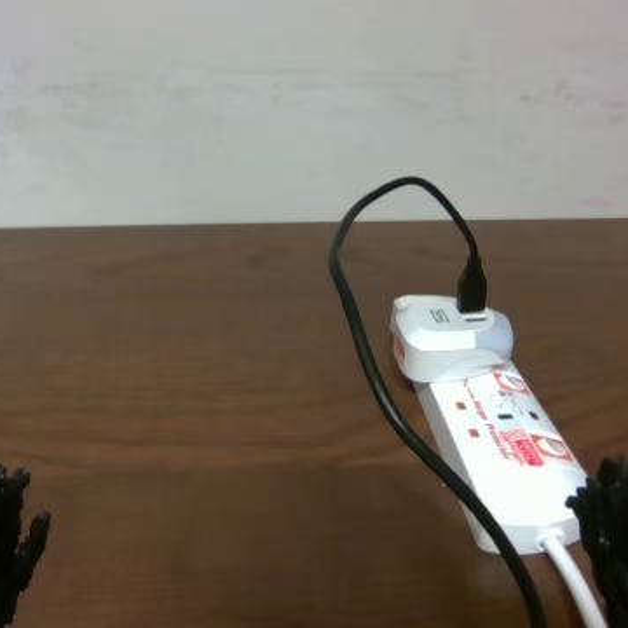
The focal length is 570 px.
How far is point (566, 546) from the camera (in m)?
0.263
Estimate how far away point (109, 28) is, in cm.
51.1
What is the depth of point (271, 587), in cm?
25.6
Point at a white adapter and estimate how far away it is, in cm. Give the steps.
Position in the image: (503, 447)
Endpoints: (429, 297), (550, 537)
Apparent size = sqrt((550 - 429)**2 + (537 - 297)**2) = 269 px
Physical size ~ 15.2 cm
Depth = focal length * physical size / apparent size = 570 * 15.2 / 269 = 32.2 cm
